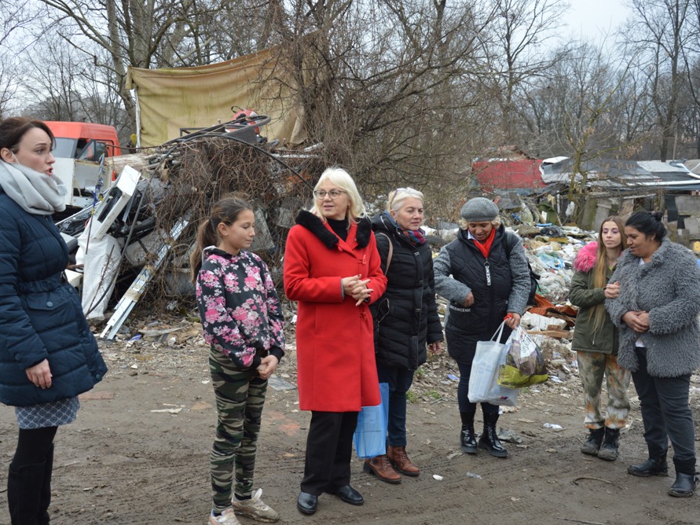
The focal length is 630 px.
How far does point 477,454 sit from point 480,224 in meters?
1.70

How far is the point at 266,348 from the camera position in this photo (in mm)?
3222

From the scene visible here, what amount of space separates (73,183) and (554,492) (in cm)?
1416

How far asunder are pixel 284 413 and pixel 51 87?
33.1 meters

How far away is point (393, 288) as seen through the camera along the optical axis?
13.3 ft

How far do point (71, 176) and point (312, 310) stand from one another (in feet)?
44.2

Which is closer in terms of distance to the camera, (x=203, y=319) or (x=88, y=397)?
(x=203, y=319)

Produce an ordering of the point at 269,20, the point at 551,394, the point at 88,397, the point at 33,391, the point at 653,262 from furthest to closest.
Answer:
1. the point at 269,20
2. the point at 551,394
3. the point at 88,397
4. the point at 653,262
5. the point at 33,391

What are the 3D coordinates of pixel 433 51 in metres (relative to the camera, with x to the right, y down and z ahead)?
(1.34, -3.41, 10.15)

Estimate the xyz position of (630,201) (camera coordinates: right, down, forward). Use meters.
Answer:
(9.49, -2.06, 21.41)

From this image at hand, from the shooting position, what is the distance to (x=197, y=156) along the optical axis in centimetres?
830

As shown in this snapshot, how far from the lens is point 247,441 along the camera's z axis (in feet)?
10.9

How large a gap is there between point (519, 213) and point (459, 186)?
8.40 metres

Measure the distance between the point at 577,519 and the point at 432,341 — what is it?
141cm

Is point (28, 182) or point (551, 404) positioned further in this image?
point (551, 404)

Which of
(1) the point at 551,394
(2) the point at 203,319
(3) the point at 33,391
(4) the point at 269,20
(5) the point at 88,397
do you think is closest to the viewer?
(3) the point at 33,391

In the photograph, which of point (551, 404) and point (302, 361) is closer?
point (302, 361)

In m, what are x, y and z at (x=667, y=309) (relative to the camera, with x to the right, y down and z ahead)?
(2.04, 0.30, 4.07)

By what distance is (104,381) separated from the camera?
6.19m

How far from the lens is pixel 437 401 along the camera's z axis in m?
6.25

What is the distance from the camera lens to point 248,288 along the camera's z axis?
3189 millimetres

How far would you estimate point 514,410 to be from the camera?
6.14 meters

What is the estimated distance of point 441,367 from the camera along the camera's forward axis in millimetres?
7207
